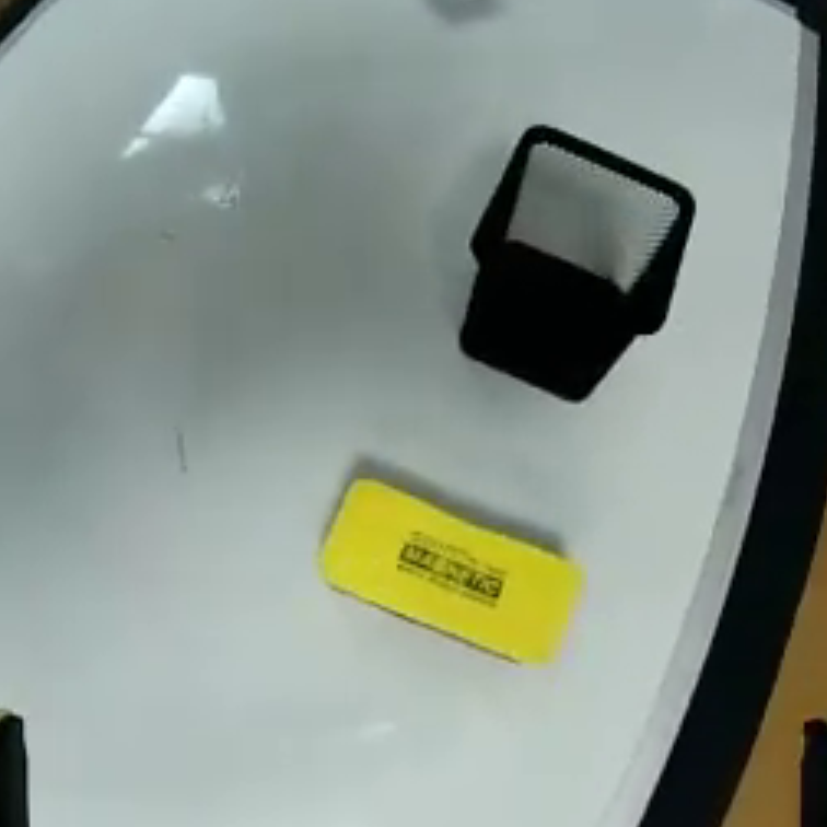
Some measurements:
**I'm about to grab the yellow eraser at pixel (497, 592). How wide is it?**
4.6 cm or so.

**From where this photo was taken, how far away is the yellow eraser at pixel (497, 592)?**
It's 28.8 cm away.

